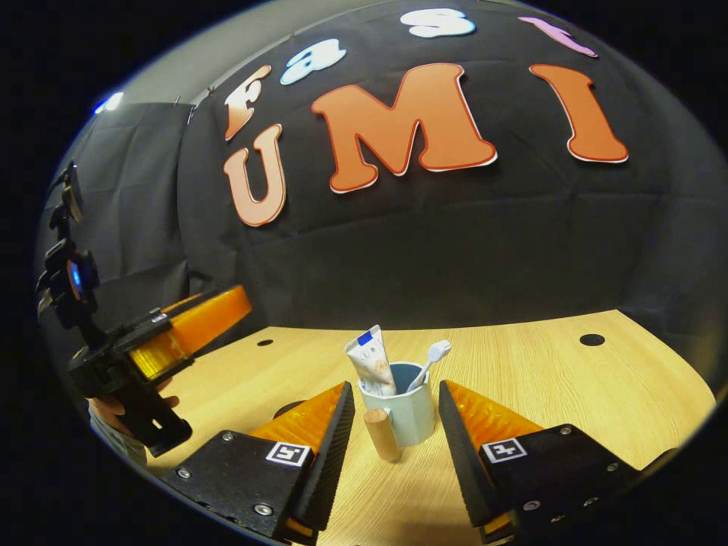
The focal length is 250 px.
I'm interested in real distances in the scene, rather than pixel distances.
measured distance point (247, 375) to point (278, 281): 389 mm
more remote of point (546, 404) and point (247, 375): Point (247, 375)
lens-to-point (278, 281) distance: 793 mm
point (321, 424) camera distance: 95 mm
shallower of point (319, 236) and point (536, 122): Point (536, 122)
